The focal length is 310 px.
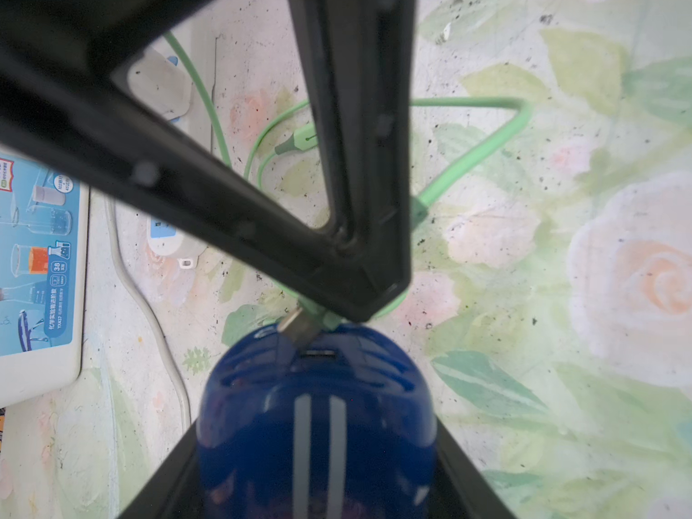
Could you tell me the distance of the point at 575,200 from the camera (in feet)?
0.522

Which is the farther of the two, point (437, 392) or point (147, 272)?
point (147, 272)

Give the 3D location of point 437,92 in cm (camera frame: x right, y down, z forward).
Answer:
(5.3, -9.4, 18.7)

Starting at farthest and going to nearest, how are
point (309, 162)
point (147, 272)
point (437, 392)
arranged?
point (147, 272) > point (309, 162) > point (437, 392)

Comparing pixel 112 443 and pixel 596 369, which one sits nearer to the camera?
pixel 596 369

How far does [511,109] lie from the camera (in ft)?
0.561

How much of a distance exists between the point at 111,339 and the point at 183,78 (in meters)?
0.263

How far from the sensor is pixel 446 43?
0.186 meters

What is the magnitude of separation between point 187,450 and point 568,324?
0.169 meters

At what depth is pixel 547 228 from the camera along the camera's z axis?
0.536 feet

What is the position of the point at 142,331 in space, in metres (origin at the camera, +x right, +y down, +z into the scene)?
(-0.205, 0.068, 0.292)

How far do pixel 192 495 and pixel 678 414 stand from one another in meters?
0.189

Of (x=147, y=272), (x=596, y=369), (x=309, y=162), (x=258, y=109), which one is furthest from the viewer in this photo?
(x=147, y=272)

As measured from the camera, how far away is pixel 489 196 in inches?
6.84

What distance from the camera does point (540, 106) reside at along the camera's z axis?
16.6 centimetres

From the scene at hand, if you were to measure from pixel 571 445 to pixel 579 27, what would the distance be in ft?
0.624

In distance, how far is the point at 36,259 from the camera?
28.8 cm

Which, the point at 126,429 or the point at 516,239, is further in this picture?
the point at 126,429

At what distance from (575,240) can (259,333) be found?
158mm

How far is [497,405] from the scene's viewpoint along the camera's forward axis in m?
0.169

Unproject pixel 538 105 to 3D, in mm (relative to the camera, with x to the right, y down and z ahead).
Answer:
(98, -75, 166)

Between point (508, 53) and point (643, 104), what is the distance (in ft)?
0.211

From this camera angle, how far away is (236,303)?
0.800ft
